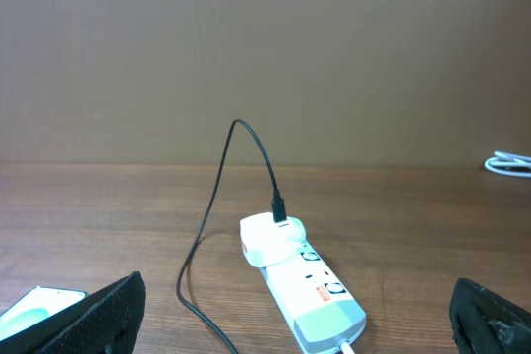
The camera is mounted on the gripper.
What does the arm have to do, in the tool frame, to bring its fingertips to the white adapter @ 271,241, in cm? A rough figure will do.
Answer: Move the gripper 3 centimeters left, 13 centimeters down and 20 centimeters forward.
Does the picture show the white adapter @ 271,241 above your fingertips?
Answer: Yes.
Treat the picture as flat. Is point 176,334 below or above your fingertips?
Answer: Point 176,334 appears below the fingertips in the picture.
